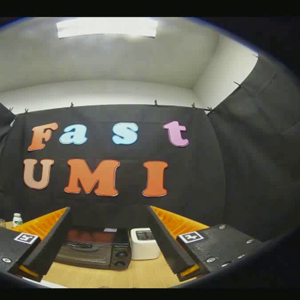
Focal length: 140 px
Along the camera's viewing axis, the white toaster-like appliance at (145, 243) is 17.0 in out.
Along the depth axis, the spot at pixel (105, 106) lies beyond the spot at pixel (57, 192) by 14.3 in.
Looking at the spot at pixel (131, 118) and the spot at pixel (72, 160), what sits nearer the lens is the spot at pixel (72, 160).
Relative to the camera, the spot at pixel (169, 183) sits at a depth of 37.3 in.
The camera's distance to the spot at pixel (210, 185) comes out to 38.3 in.
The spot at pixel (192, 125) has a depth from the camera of 46.7 in.
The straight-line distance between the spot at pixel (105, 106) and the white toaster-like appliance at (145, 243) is 45.6 in.
